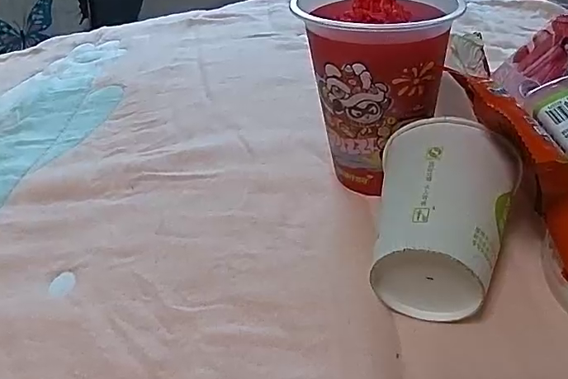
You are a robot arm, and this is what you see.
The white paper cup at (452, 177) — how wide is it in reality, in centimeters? About 5.6 cm across.
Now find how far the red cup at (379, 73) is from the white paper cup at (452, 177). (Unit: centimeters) Around 6.3 cm.
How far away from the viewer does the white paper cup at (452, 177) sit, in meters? About 0.221 m from the camera.
